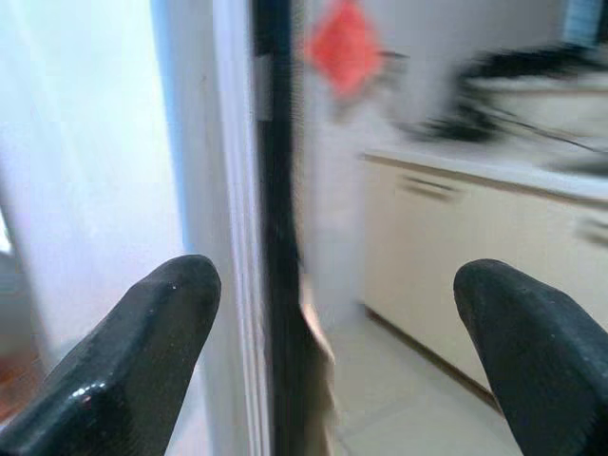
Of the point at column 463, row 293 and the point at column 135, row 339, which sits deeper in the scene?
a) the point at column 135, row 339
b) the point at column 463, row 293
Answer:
b) the point at column 463, row 293
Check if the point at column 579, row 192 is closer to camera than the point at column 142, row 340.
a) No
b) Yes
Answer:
a) No
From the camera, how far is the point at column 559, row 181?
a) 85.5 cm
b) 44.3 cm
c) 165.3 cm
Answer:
a) 85.5 cm
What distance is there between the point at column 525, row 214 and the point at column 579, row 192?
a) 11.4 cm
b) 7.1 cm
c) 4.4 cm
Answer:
a) 11.4 cm
